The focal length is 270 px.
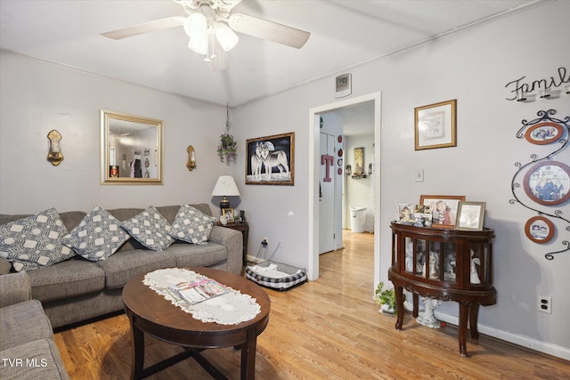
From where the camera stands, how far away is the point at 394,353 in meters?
1.90

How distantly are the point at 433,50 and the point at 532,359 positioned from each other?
8.03 feet

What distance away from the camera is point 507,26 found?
6.60 feet

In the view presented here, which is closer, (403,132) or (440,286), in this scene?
(440,286)

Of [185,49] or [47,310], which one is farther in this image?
[185,49]

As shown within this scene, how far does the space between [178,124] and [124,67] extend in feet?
3.31

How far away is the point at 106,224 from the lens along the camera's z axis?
269 cm

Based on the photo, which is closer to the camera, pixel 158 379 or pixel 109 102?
pixel 158 379

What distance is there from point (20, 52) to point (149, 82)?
3.73 feet

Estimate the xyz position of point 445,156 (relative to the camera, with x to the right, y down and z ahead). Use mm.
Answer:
(1359, -286, 2299)

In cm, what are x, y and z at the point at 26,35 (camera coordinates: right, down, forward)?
(-219, -131, 230)

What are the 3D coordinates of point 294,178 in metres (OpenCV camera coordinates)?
(0.12, -0.15, 3.52)

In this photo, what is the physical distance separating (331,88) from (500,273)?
2334 millimetres

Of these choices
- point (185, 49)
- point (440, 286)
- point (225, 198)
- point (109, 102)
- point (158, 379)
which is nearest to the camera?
point (158, 379)

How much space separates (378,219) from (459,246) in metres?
0.87

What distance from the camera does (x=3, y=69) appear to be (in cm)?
256

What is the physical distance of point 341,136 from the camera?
502 cm

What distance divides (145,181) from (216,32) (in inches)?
95.8

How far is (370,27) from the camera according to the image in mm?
2180

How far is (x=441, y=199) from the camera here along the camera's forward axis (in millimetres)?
2285

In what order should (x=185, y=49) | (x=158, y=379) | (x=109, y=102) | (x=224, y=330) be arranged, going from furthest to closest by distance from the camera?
(x=109, y=102)
(x=185, y=49)
(x=158, y=379)
(x=224, y=330)

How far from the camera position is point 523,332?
1969 mm

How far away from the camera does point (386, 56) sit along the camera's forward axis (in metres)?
2.63
